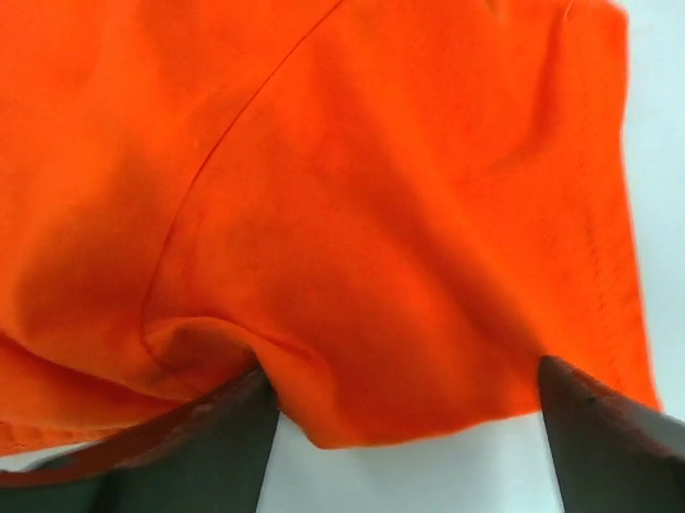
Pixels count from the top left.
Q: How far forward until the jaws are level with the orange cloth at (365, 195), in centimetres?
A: Looks like 4.5 centimetres.
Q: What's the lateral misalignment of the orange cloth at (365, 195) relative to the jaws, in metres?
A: Best guess: 0.013 metres left.
